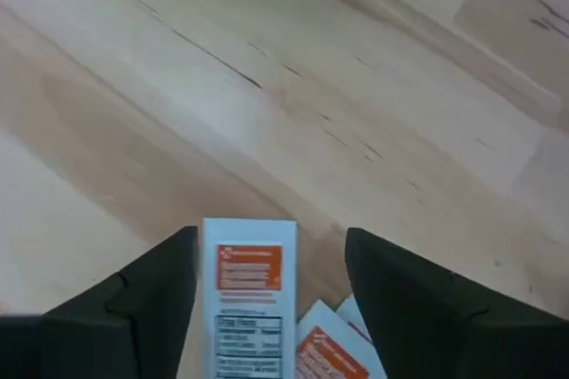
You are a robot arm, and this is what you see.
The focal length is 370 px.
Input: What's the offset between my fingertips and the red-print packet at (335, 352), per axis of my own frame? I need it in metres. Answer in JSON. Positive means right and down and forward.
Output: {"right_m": 0.023, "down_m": 0.044, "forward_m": -0.001}
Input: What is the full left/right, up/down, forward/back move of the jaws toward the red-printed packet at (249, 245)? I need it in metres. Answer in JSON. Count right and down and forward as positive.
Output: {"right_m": -0.007, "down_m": 0.011, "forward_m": 0.014}
